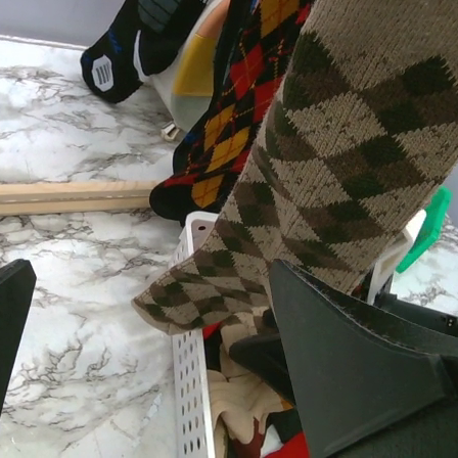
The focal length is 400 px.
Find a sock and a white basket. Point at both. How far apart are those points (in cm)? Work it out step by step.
Sock: at (383, 100), depth ≈ 12.1 cm
White basket: at (194, 429), depth ≈ 31.0 cm
Gap across the image ≈ 20.6 cm
Depth gap = 31.0 − 12.1 = 18.9 cm
Total distance = √(gap across the image² + depth gap²) = √(20.6² + 18.9²) = 28.0 cm
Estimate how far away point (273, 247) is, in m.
0.199
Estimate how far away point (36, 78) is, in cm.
57.6
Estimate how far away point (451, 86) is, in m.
0.113
